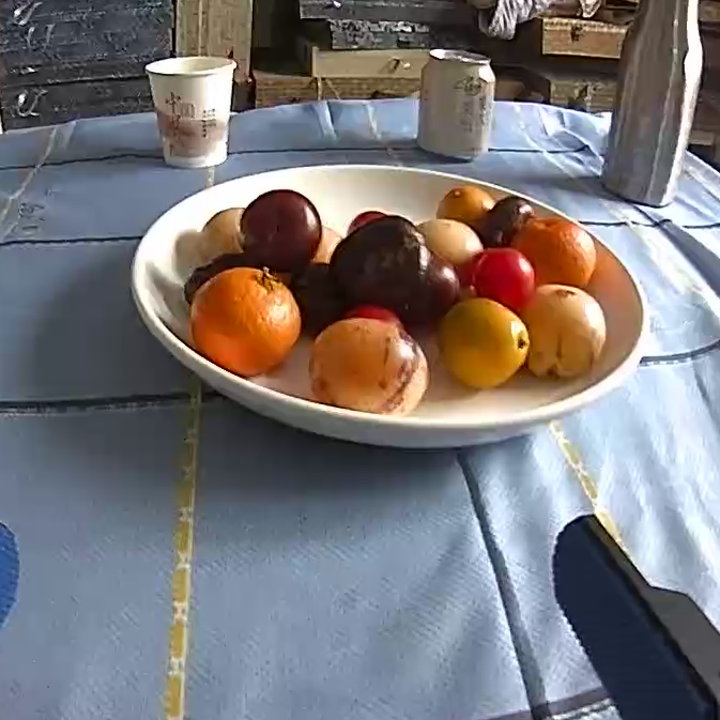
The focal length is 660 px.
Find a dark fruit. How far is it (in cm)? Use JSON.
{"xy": [278, 227], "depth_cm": 29.9}
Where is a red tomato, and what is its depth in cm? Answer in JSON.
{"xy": [504, 276], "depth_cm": 28.0}
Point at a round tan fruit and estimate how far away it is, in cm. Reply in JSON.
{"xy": [563, 319], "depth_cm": 26.9}
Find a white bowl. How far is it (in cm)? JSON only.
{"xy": [492, 420], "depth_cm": 22.0}
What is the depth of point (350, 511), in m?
0.235
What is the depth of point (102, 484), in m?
0.245
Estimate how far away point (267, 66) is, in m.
1.410
